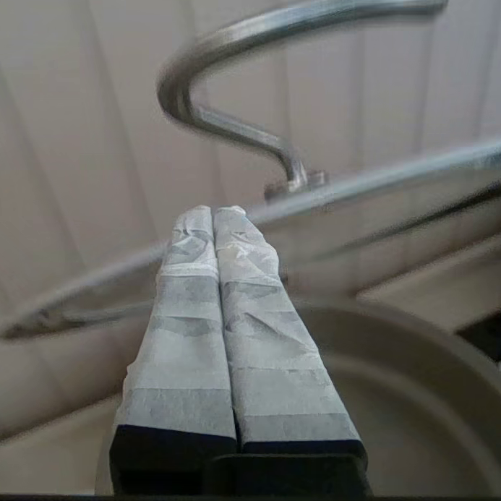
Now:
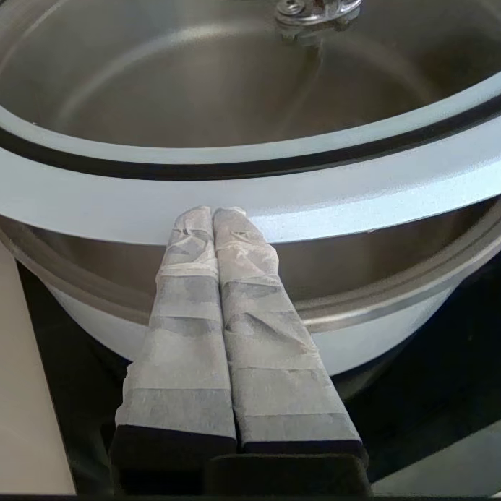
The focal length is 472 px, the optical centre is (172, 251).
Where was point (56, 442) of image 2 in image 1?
out of view
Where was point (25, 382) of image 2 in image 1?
out of view
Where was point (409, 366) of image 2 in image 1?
out of view
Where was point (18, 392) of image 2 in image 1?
out of view
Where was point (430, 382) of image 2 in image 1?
out of view
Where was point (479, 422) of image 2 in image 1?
out of view
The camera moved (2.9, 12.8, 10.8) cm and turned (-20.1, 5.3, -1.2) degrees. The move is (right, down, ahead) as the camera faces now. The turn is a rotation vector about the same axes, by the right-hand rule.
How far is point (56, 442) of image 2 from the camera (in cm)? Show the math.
Same point in image 1: out of view, so can't triangulate
Depth by eye: about 28.9 cm
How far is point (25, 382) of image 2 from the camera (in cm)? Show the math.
Same point in image 1: out of view, so can't triangulate
Depth by eye: about 31.1 cm
